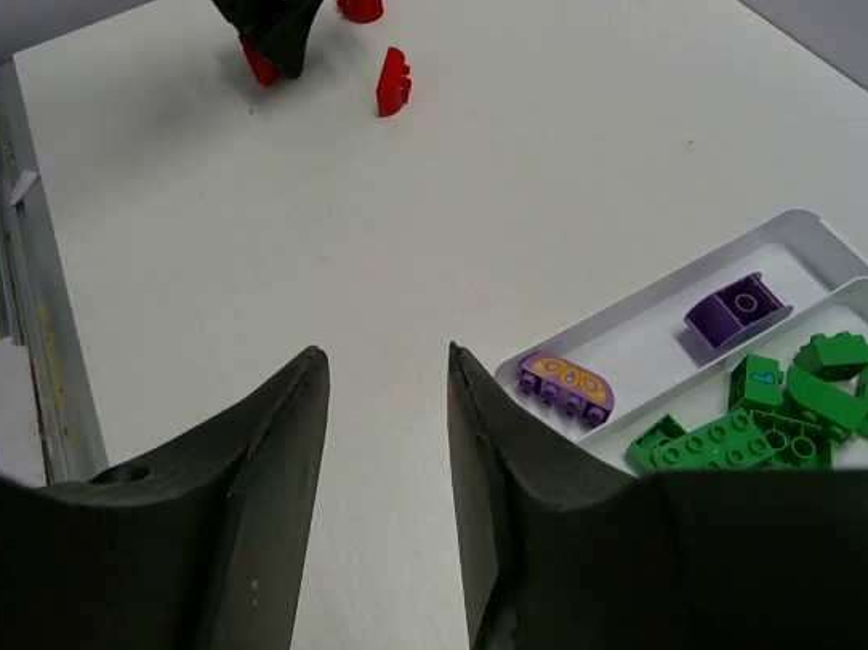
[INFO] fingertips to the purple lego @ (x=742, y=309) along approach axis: 6.6 in
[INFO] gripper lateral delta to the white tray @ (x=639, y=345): 6.5 in to the right
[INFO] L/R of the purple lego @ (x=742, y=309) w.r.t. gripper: Right
